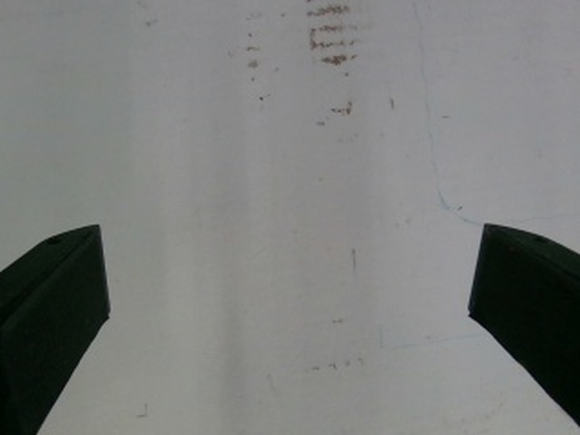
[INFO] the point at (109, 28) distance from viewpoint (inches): 9.1
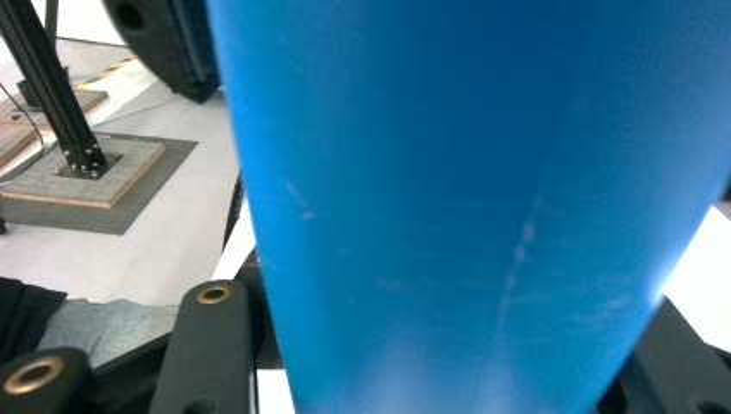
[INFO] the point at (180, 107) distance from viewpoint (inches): 82.7
